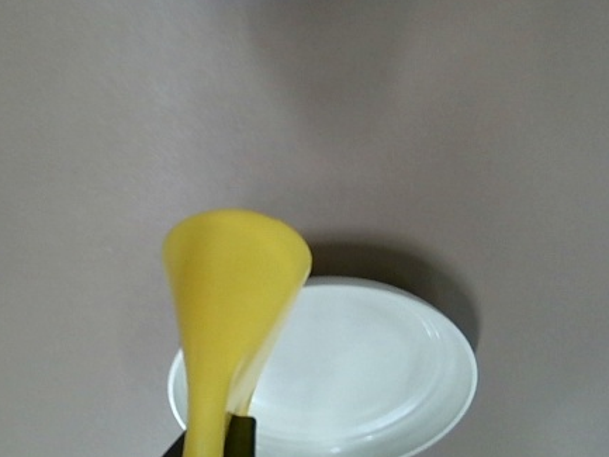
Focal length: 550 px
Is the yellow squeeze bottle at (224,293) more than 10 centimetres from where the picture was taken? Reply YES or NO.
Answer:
YES
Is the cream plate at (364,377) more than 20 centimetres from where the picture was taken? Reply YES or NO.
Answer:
YES
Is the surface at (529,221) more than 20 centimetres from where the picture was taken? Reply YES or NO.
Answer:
YES
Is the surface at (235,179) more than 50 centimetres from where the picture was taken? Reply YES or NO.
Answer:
NO
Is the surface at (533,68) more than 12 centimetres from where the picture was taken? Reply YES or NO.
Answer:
YES
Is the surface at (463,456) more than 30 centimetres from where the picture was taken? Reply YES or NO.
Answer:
YES
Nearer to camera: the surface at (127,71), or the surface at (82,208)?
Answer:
The surface at (127,71)
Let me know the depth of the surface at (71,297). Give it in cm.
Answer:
32.1 centimetres
